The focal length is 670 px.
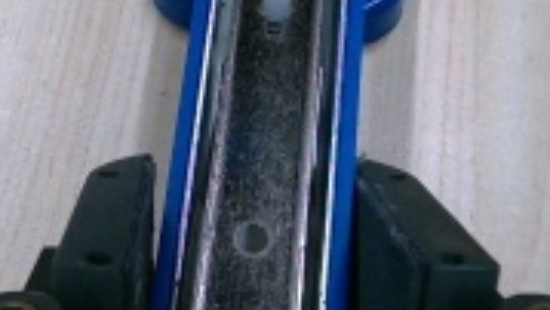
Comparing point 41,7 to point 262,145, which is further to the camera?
point 41,7

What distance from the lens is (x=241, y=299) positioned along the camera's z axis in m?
0.086

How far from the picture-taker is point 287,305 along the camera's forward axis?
8.6cm

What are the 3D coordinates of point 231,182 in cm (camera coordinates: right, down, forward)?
(-0.6, 0.4, 9.2)

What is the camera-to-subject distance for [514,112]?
0.450 ft

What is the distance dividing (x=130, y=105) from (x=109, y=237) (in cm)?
5.9

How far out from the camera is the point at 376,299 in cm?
8.5

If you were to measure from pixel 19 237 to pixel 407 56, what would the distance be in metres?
0.084

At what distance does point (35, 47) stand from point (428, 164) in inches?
3.25

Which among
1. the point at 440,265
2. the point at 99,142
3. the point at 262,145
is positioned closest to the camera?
the point at 440,265

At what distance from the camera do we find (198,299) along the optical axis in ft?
0.282

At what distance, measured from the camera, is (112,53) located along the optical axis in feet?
0.448

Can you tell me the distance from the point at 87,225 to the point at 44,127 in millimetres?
57

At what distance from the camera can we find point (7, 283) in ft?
0.388

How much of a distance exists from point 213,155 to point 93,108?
48 millimetres

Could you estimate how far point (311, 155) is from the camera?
0.307 feet

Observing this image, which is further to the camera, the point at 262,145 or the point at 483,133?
the point at 483,133

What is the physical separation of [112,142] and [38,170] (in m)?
0.015

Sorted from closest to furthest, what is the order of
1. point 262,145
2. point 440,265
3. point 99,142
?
point 440,265 → point 262,145 → point 99,142

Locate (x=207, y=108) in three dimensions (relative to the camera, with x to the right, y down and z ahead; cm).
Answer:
(-1.0, -0.6, 9.4)

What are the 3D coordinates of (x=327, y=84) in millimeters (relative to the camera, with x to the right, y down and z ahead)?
(7, -10, 97)

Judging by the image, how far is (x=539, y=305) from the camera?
75 mm
